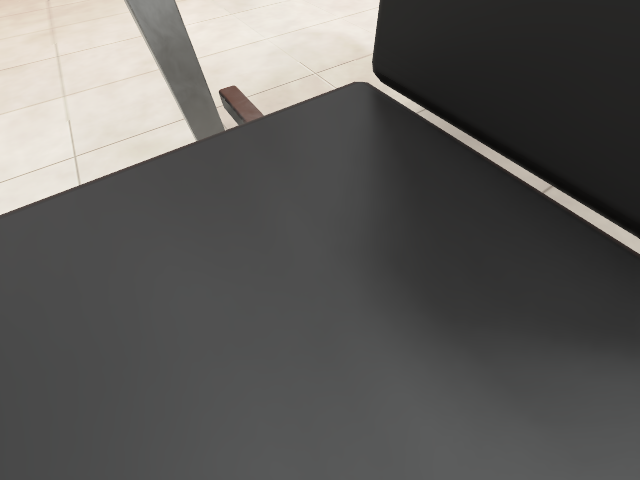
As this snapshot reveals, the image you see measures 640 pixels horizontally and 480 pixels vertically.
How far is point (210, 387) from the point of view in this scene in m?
0.143

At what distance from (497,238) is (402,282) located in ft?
0.280

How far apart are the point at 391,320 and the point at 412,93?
0.247 metres

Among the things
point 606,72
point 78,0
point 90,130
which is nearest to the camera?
point 606,72

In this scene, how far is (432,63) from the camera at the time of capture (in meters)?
0.238

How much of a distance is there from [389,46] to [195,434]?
0.366 meters

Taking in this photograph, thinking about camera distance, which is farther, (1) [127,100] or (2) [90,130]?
(1) [127,100]

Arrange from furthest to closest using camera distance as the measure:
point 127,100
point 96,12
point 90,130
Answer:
point 96,12, point 127,100, point 90,130

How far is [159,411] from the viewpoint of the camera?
0.138 m

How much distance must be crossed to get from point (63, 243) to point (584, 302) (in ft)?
1.249

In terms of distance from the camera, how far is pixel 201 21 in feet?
6.154

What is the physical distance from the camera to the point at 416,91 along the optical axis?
0.268m

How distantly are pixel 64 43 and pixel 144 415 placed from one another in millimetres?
2717

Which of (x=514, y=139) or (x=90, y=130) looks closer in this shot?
(x=514, y=139)

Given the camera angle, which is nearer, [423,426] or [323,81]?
[423,426]

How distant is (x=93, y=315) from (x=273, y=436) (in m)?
0.143

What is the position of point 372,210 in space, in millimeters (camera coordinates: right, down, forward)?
(44, -25, 210)

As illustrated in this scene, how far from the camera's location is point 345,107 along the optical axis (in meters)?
0.294

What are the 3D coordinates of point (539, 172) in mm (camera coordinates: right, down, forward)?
(183, -56, 209)

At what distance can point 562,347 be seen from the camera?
0.489 feet

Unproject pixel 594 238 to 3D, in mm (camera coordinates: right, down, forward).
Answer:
(206, -1, 188)

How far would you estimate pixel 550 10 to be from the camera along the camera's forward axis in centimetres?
15.8

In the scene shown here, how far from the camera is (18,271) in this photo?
188 millimetres
